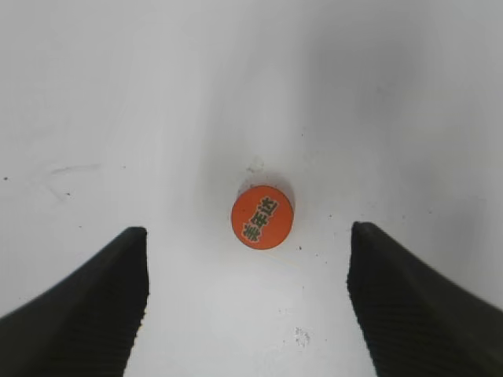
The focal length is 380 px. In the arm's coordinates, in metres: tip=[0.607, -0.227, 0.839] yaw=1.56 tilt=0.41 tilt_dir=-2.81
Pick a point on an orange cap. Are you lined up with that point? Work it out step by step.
Orange cap: at (262, 212)
Spot straight below the gripper: (262, 229)
Error right in the picture ≈ 0.001 m
Error up in the picture ≈ 0.008 m
Picture right, in the arm's axes = (cos(yaw), sin(yaw)) = (cos(1.56), sin(1.56)) = (0.011, 1.000)
Picture up, in the arm's axes = (-sin(yaw), cos(yaw)) = (-1.000, 0.011)
Move = error right × picture right + error up × picture up = 0.001 × (0.011, 1.000) + 0.008 × (-1.000, 0.011) = (-0.008, 0.001) m
Goal = tip + move = (0.607, -0.227) + (-0.008, 0.001) = (0.599, -0.226) m
Distance to move = √((-0.008)² + 0.001²) = 0.008 m
Lined up (within 0.02 m)? 0.008 < 0.02, so yes
